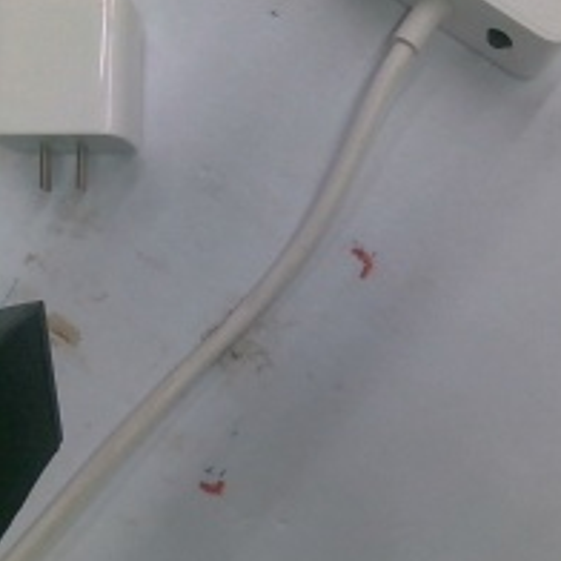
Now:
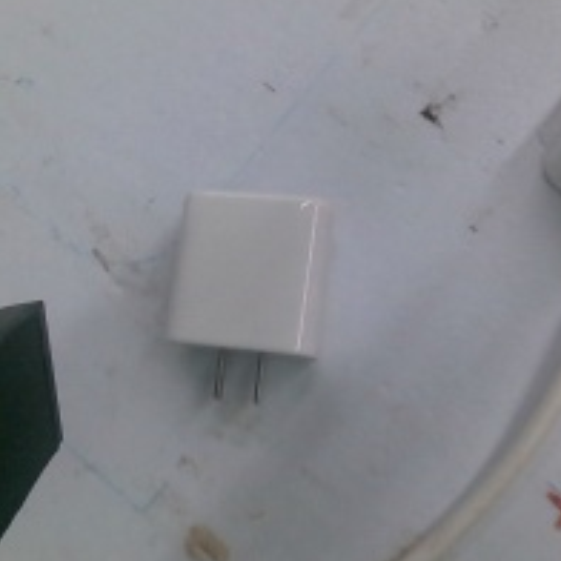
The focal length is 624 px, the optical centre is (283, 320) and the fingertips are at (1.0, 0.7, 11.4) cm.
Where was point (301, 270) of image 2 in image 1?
[104, 55]
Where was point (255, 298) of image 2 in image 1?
[64, 86]
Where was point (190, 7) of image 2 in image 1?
out of view
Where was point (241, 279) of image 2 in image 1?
[49, 69]
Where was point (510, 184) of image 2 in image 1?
out of view
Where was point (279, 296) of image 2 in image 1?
[85, 82]
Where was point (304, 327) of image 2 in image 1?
[112, 109]
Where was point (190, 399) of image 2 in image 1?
[30, 201]
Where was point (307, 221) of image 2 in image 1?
[105, 8]
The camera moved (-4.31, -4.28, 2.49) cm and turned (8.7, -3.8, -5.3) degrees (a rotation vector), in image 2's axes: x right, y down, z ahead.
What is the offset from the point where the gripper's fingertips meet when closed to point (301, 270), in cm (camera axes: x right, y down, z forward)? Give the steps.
Same point in image 1: (104, 55)
Lens distortion: small
Without the rotation = (104, 55) rotated by (-8.7, 3.8, 5.3) degrees = (175, 152)
Parallax in x = 175 - 301 = -126 px
Pixels from centre = 175 - 283 = -108 px
Depth = (focal length × move right - pixels from centre × move ahead) / parallax = (624 × (-4.31) - (-108) × 2.49) / (-126) = (-2689.44 - (-268.92)) / (-126) = -2420.52 / (-126) = 19.2 cm
Right of the camera = (x - centre x) × depth / focal length = (301 - 283) × 19.2 / 624 = 0.6 cm
Down from the camera = (y - centre y) × depth / focal length = (270 - 320) × 19.2 / 624 = -1.5 cm
From the fingertips = (right, down, depth) - fingertips = (0.6, -1.5, 19.2) - (1.0, 0.7, 11.4) = (-0.4, -2.2, 7.8) cm
Would closing now pinch that exact spot? no
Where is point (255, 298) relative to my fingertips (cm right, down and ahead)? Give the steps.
Same point in image 1: (64, 86)
Lens distortion: small
Without the rotation = (64, 86) rotated by (-8.7, 3.8, 5.3) degrees = (135, 176)
Parallax in y = 176 - 298 = -122 px
Pixels from centre = 176 - 320 = -144 px
Depth = (focal length × move down - pixels from centre × move ahead) / parallax = (624 × (-4.28) - (-144) × 2.49) / (-122) = (-2670.72 - (-358.56)) / (-122) = -2312.16 / (-122) = 19.0 cm
Right of the camera = (x - centre x) × depth / focal length = (255 - 283) × 19.0 / 624 = -0.9 cm
Down from the camera = (y - centre y) × depth / focal length = (298 - 320) × 19.0 / 624 = -0.7 cm
From the fingertips = (right, down, depth) - fingertips = (-0.9, -0.7, 19.0) - (1.0, 0.7, 11.4) = (-1.9, -1.4, 7.6) cm
Would closing now pinch that exact spot? no
